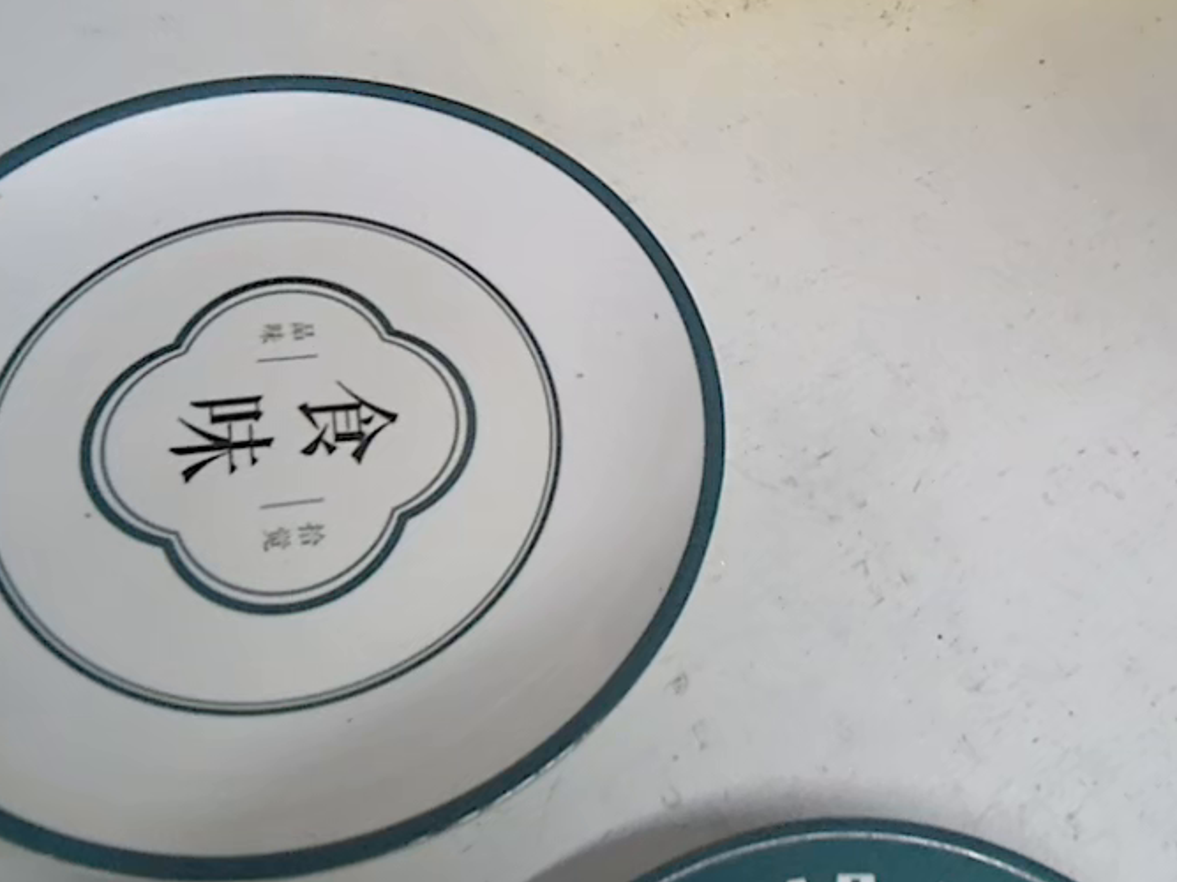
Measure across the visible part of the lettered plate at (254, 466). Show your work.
Real span ≈ 17.4 cm
Edge pixels: (252, 80), (252, 874)
Span in the image = 874 − 80 = 794 px
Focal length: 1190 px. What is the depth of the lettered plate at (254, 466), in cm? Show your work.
Depth = focal length × real span ÷ span in the image = 1190 × 17.4 ÷ 794 = 26.1 cm
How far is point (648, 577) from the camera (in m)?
0.250
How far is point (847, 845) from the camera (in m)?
0.222
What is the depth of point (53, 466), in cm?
24.4
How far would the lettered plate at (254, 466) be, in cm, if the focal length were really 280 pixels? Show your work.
Depth = focal length × real span ÷ span in the image = 280 × 17.4 ÷ 794 = 6.1 cm
